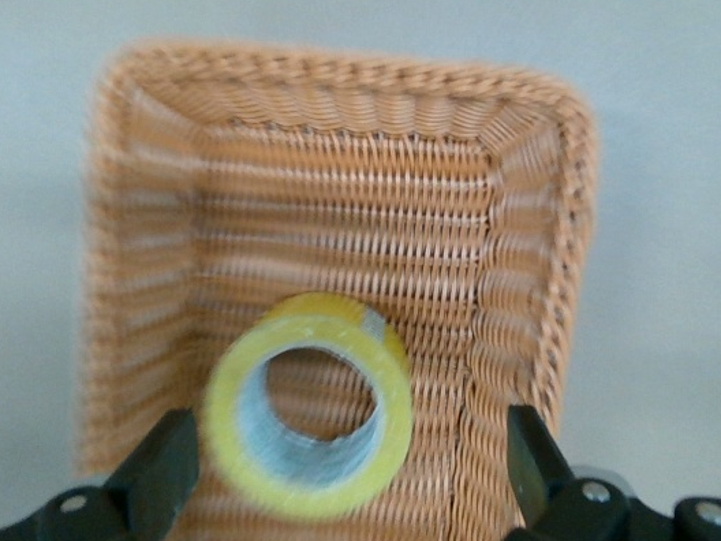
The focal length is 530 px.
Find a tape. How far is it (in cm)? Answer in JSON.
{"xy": [297, 474], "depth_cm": 28.8}
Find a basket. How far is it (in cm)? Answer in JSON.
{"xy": [261, 174], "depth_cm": 31.1}
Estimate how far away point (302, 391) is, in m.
0.33
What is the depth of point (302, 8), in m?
0.30
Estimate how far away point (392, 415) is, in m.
0.27
